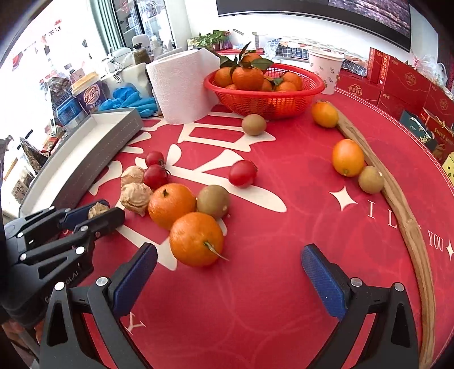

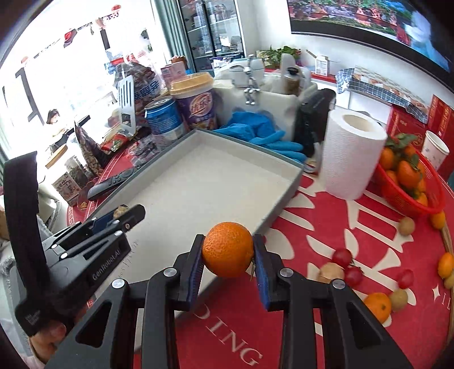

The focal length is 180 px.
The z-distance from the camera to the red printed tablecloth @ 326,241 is 6.7 inches.
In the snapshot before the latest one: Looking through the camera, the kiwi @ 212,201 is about 4.7 inches away.
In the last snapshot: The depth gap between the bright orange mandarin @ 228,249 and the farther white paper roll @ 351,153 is 2.2 inches.
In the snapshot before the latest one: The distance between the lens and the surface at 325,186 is 5.6 inches.
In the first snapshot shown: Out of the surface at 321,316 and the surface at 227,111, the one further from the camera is the surface at 227,111.
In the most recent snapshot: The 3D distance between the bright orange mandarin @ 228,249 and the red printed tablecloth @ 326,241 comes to 5.2 inches.
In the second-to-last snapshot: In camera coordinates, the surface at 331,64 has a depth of 8.0 inches.
